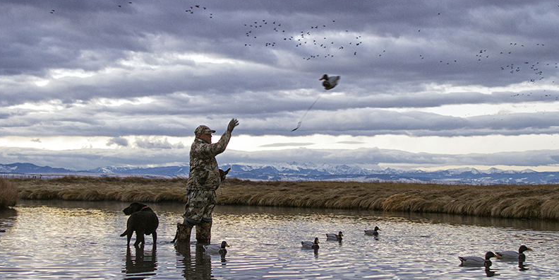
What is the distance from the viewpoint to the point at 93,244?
12652 mm

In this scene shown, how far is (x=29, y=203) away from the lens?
1268 inches

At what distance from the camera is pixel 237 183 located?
55679mm

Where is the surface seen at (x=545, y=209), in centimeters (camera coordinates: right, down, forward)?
(1170, 306, 2126)

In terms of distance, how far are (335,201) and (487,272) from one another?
2154cm

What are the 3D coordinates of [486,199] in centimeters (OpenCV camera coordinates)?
(1041, 300, 2434)

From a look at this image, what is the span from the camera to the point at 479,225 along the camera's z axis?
19288 mm

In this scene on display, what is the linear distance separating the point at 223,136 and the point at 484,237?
896cm

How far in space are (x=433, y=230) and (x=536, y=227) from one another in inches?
170

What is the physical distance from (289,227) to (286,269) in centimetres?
848

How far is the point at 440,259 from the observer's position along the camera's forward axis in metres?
11.0

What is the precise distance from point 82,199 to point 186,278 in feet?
106

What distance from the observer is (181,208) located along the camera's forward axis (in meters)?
28.5

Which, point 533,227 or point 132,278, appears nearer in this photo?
point 132,278

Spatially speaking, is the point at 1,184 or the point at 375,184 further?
the point at 375,184

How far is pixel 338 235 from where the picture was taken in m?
14.2

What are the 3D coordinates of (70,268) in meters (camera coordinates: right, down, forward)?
(-3.87, 2.38, 9.17)

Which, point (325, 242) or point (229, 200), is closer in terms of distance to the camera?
point (325, 242)

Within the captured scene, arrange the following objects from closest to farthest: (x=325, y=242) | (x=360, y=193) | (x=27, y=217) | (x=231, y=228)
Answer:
(x=325, y=242), (x=231, y=228), (x=27, y=217), (x=360, y=193)

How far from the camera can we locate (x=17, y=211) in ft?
77.4

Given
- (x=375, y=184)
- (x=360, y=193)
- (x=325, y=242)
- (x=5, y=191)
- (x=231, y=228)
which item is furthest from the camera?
(x=375, y=184)

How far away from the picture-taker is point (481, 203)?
79.5ft

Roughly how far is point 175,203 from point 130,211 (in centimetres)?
2254
